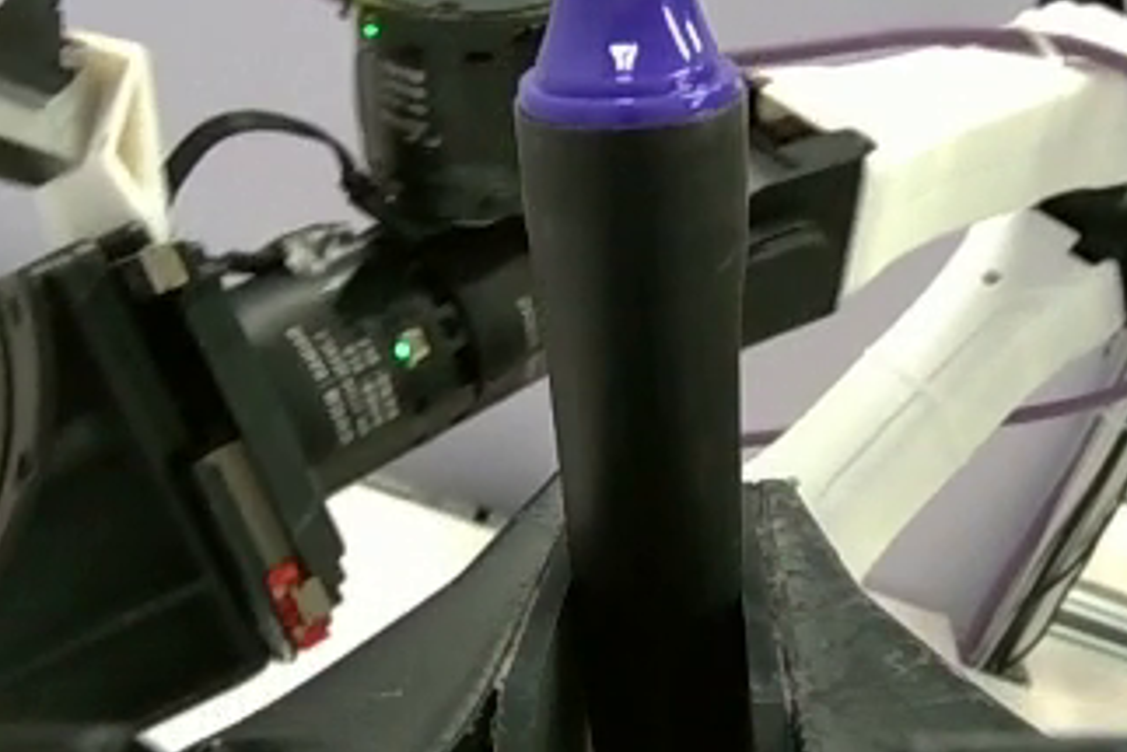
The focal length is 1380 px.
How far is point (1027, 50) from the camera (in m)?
0.484
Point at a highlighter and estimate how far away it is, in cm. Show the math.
Pixel: (652, 337)
Edge pixels: (550, 371), (735, 359)
Size in pixels = sqrt((735 - 550)^2 + (371 - 359)^2) = 185 px
Real size ≈ 1.4 cm
Distance from the camera = focal length * real size / size in pixels = 1380 * 1.4 / 185 = 10.4 cm
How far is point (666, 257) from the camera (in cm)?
9.4
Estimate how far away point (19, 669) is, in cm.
28.6
